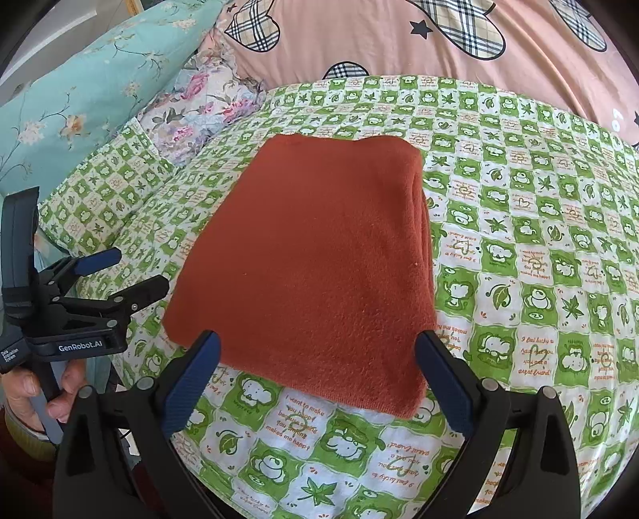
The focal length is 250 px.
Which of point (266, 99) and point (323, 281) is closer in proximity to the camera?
point (323, 281)

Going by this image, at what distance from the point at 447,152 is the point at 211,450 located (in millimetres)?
441

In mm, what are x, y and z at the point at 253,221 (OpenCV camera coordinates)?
(-62, -41, 235)

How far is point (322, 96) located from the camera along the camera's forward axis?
462mm

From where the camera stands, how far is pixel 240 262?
208mm

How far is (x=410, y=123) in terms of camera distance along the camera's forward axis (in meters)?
0.339

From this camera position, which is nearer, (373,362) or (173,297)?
(373,362)

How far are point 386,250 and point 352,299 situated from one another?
46 millimetres

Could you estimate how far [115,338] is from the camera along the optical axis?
0.330 ft

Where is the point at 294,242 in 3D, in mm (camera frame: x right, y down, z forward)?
(-19, -17, 206)

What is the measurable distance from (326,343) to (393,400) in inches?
2.26

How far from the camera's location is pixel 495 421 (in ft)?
0.149

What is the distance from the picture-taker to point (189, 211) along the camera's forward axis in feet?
1.204

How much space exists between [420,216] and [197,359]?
0.629ft

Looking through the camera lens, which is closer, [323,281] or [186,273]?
[323,281]

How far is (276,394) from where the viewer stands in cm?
16.5

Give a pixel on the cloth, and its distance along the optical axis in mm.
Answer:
(316, 256), 193 mm

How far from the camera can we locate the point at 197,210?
1.176ft
